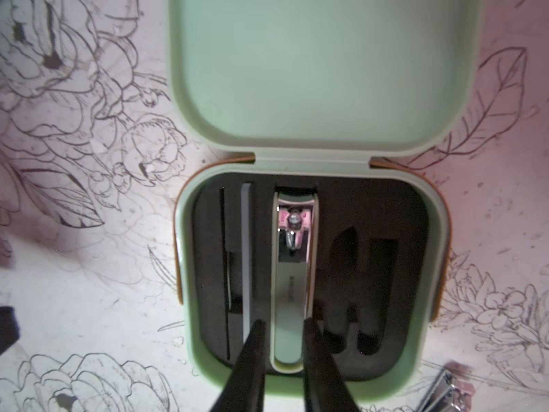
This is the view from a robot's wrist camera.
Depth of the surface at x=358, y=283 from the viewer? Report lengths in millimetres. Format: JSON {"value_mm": 105}
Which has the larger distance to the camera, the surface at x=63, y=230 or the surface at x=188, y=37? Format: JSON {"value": "surface at x=63, y=230"}
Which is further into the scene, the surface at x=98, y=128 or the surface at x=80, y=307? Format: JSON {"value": "surface at x=80, y=307"}
